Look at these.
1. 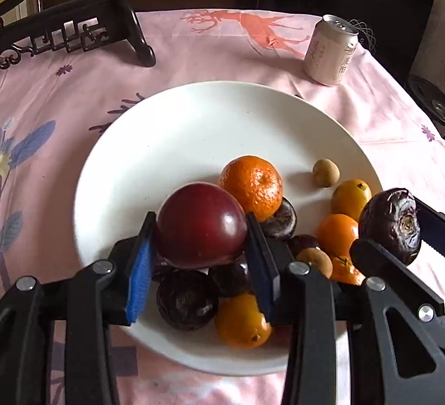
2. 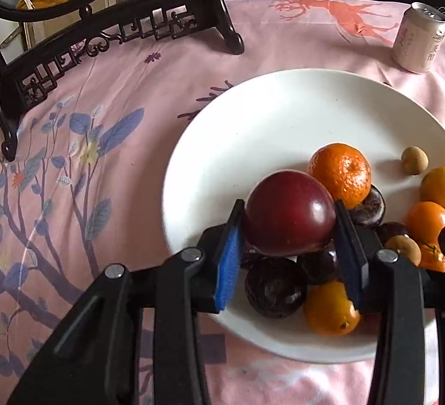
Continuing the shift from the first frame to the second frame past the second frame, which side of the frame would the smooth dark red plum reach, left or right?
right
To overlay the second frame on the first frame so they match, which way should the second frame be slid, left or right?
left
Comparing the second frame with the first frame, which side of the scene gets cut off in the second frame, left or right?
right
